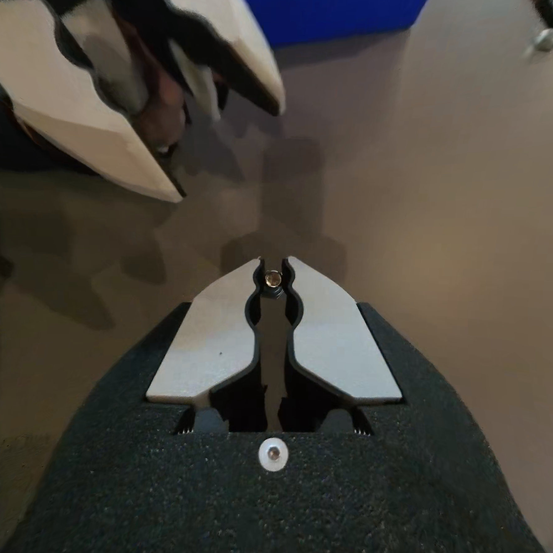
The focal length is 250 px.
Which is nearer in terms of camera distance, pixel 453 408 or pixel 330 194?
pixel 453 408

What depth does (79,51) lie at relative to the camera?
0.294ft

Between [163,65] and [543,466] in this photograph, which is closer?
[163,65]

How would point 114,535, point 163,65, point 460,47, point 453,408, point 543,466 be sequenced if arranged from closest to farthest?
point 114,535 < point 453,408 < point 163,65 < point 543,466 < point 460,47

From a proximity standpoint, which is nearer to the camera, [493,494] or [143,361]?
[493,494]

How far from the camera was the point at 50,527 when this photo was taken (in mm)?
41

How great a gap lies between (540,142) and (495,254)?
119 mm

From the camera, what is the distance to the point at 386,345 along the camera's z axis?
76mm

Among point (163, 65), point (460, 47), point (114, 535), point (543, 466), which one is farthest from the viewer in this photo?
point (460, 47)

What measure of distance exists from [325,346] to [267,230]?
5.32 inches

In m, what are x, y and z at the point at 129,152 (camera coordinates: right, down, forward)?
(-0.044, -0.037, 0.075)

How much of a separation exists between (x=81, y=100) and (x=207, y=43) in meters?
0.04

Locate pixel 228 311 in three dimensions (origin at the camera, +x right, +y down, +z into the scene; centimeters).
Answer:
(-1.7, 1.3, 8.9)

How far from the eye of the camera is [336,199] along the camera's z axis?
20.5 centimetres

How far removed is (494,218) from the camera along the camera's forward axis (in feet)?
0.67

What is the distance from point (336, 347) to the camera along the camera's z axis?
0.07 meters

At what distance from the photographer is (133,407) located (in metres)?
0.06

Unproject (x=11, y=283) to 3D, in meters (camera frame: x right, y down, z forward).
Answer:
(-0.193, 0.006, 0.179)

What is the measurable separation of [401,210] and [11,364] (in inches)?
11.98

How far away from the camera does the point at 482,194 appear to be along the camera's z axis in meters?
0.21

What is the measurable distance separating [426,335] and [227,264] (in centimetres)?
15.4

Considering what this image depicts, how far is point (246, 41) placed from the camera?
0.08 m

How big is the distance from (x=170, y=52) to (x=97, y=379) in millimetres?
192
